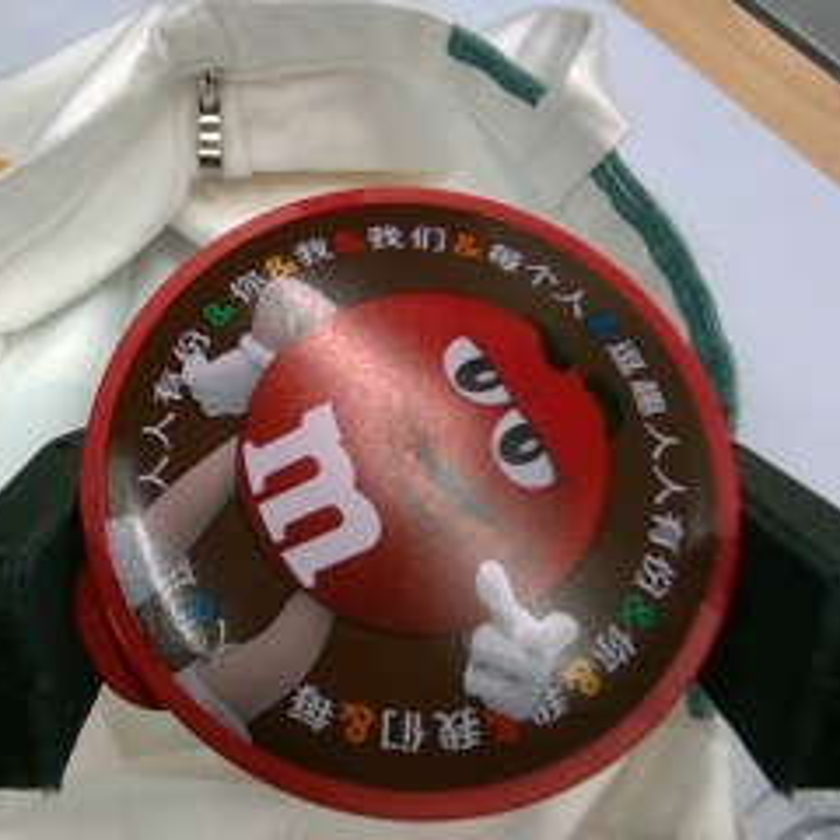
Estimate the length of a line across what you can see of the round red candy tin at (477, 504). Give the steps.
True size: about 6.2 cm
Edge pixels: (82, 504), (736, 504)
Size in pixels = 736 - 82 = 654 px
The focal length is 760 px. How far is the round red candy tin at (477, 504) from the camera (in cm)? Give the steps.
Depth = focal length * true size / size in pixels = 760 * 6.2 / 654 = 7.2 cm
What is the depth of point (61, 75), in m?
0.276
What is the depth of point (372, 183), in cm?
27.0
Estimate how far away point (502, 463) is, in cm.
7.3
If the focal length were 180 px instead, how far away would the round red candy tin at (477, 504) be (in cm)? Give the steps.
Depth = focal length * true size / size in pixels = 180 * 6.2 / 654 = 1.7 cm
